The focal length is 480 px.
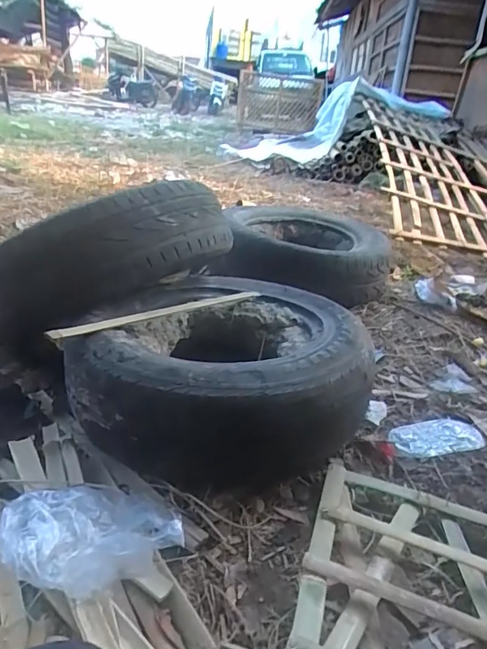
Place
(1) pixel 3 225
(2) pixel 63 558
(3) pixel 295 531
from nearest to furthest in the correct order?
(2) pixel 63 558 → (3) pixel 295 531 → (1) pixel 3 225

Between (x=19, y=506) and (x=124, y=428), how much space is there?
182 millimetres

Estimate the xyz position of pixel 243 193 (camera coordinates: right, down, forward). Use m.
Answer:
(0.002, -0.724, 2.672)

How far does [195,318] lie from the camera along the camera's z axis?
1114 millimetres

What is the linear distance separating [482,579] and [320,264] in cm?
99.2

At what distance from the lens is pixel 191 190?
102.3cm

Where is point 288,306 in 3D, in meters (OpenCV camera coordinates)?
(0.103, -0.041, 1.106)

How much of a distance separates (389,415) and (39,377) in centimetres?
74.4

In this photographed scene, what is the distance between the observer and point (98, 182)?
237.5 centimetres

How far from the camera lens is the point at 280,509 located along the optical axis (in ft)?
2.509

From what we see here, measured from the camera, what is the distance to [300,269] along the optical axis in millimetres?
1497

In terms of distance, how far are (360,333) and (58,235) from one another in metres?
0.599

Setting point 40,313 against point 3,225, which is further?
point 3,225

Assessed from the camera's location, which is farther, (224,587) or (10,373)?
(10,373)

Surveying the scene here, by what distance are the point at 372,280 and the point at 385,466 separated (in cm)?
82.3

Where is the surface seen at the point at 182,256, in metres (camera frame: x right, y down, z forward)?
(-0.122, -0.136, 0.971)

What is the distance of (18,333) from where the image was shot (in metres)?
1.057

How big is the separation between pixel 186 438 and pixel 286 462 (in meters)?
0.161

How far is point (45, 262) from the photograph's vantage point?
909 millimetres

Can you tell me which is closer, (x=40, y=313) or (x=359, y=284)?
(x=40, y=313)

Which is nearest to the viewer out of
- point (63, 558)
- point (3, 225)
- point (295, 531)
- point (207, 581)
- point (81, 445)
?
point (63, 558)

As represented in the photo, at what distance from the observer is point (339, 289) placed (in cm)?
155.3

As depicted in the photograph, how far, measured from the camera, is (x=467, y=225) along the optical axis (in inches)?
97.60
